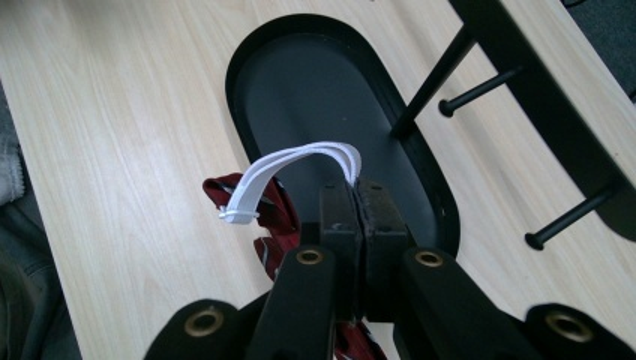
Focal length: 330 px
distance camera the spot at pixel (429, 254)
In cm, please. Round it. 7
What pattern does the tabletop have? The tabletop has a light wood-grain pattern.
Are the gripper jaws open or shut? The gripper jaws are shut.
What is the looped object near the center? A white strap
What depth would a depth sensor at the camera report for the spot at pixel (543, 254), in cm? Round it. 31
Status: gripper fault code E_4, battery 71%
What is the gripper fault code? The gripper fault code is E_4.
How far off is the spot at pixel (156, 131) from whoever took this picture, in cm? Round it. 32
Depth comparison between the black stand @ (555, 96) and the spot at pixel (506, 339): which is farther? black stand @ (555, 96)
